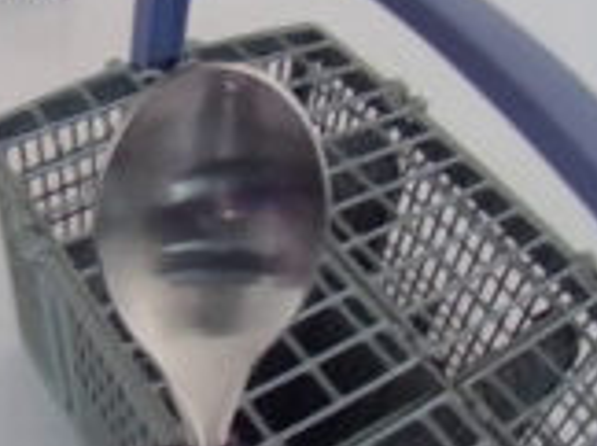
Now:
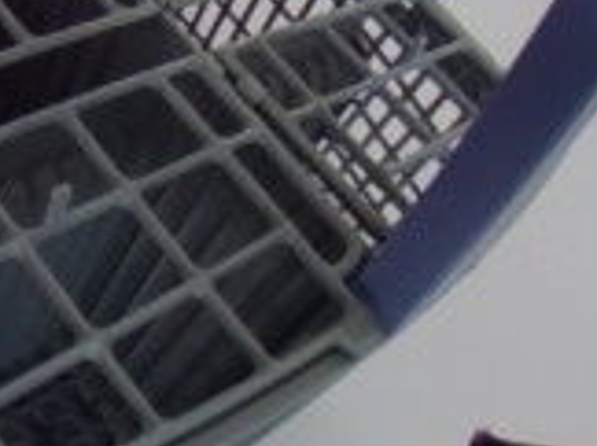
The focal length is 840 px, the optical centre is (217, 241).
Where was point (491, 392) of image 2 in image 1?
out of view
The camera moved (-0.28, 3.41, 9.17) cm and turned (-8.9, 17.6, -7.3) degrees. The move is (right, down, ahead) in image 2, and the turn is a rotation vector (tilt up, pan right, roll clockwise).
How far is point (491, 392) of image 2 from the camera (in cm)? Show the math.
Same point in image 1: out of view, so can't triangulate
Estimated depth ≈ 29.4 cm
